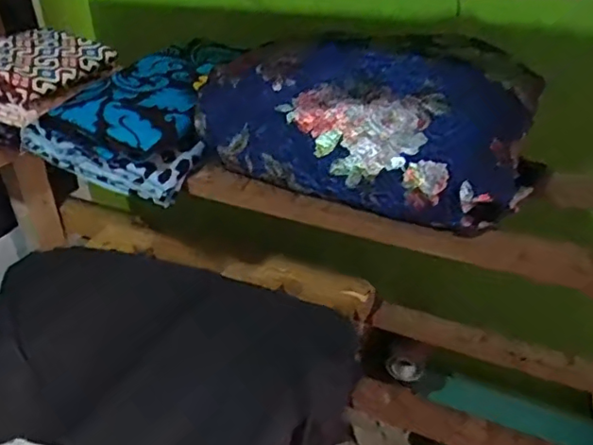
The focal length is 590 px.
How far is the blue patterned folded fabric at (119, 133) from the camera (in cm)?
72.4
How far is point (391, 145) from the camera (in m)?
0.566
